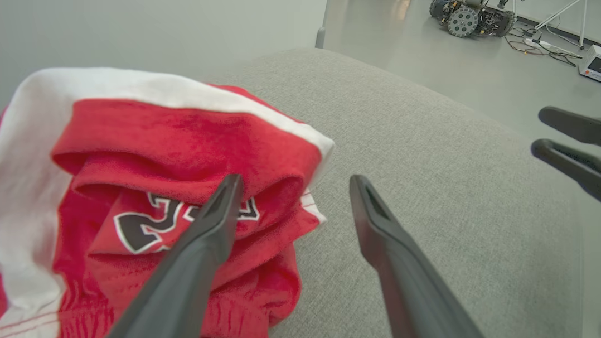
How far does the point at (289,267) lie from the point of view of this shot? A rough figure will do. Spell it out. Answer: Thirteen centimetres
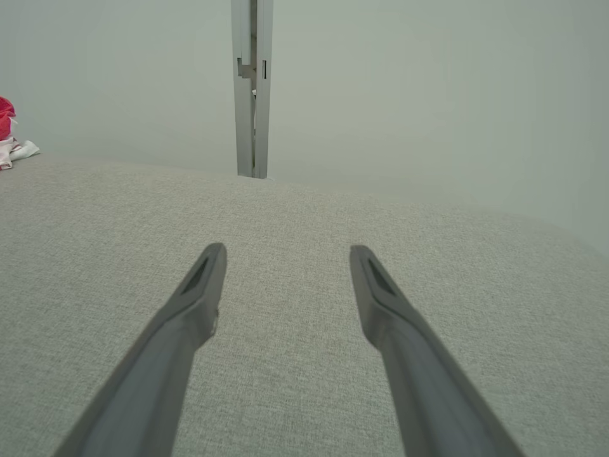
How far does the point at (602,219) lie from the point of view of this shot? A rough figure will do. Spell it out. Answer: Seventy-six centimetres
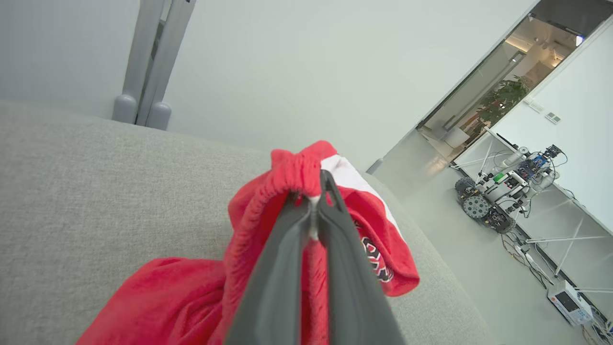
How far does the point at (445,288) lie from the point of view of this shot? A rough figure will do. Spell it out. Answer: Forty-one centimetres
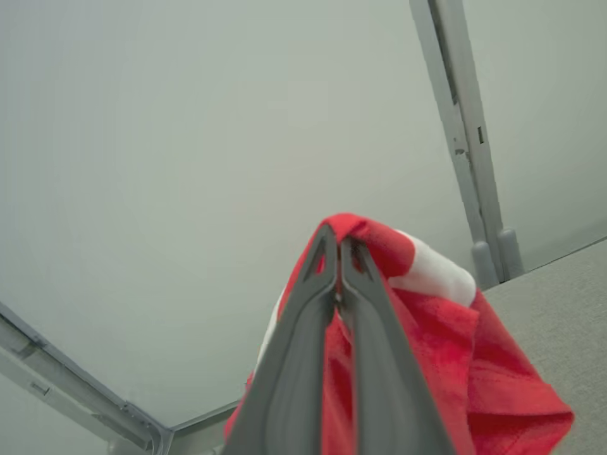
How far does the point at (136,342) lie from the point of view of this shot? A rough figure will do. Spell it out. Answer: Seventy-four centimetres
